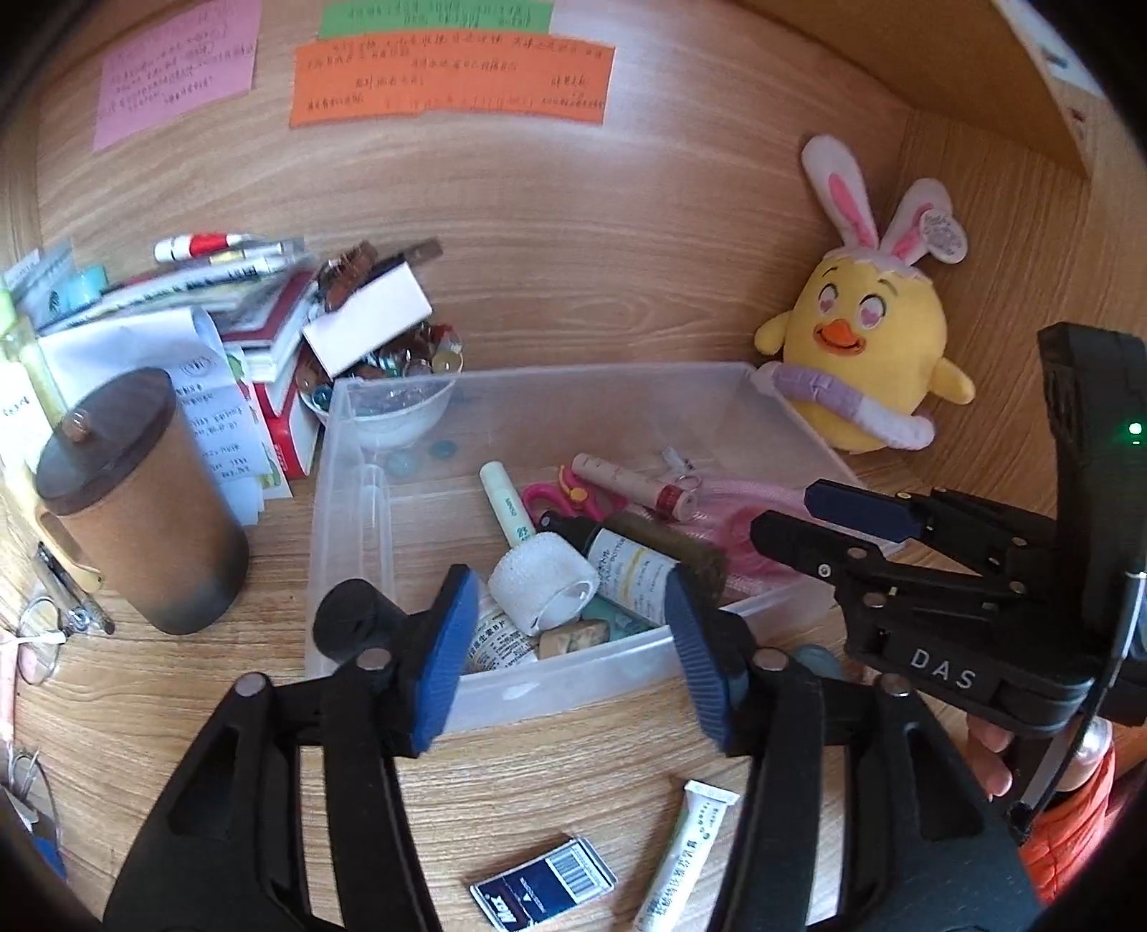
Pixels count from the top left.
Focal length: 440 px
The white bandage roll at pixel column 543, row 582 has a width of 3.8 centimetres.
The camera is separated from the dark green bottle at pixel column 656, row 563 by 16.1 centimetres.
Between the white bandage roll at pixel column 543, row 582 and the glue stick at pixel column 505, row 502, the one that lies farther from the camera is the glue stick.
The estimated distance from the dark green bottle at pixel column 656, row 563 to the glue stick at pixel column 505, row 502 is 10.3 centimetres.
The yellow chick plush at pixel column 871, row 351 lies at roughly 27.2 centimetres from the camera.
